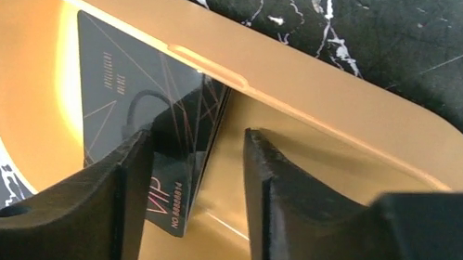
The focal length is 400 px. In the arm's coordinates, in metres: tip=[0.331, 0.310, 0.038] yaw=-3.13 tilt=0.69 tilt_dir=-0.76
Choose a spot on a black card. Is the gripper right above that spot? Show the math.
Black card: at (139, 86)
Going straight down, the gripper lands at: (196, 138)
Offset right in the picture: about -0.017 m
Offset up in the picture: about 0.021 m
Picture right, in the arm's axes = (cos(yaw), sin(yaw)) = (cos(-3.13), sin(-3.13)) = (-1.000, -0.012)
Picture up, in the arm's axes = (-sin(yaw), cos(yaw)) = (0.012, -1.000)
Move = offset right * picture right + offset up * picture up = -0.017 * (-1.000, -0.012) + 0.021 * (0.012, -1.000) = (0.017, -0.021) m
Target = tip + move = (0.331, 0.310) + (0.017, -0.021) = (0.348, 0.289) m
Distance to move = sqrt(0.017^2 + (-0.021)^2) = 0.027 m
Lined up (within 0.02 m)? 0.027 >= 0.02, so no
